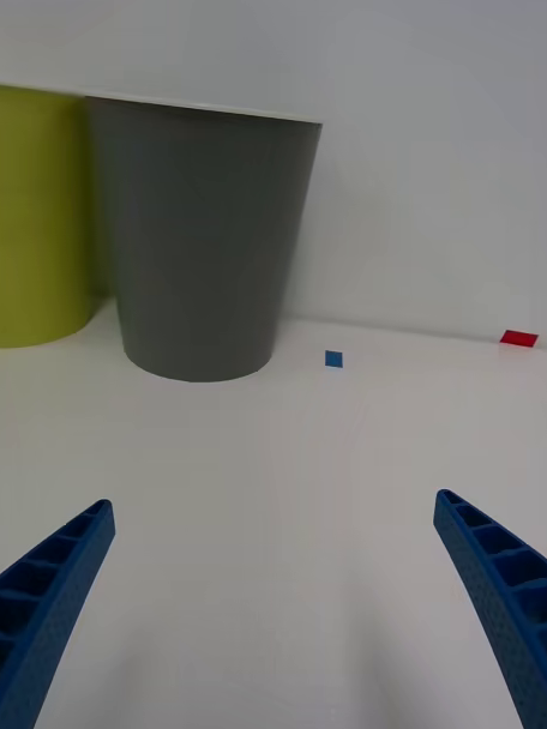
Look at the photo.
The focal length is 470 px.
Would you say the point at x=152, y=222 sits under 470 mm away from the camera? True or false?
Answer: True.
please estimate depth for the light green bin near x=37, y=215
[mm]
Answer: 418 mm.
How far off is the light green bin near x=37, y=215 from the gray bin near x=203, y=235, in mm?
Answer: 163 mm.
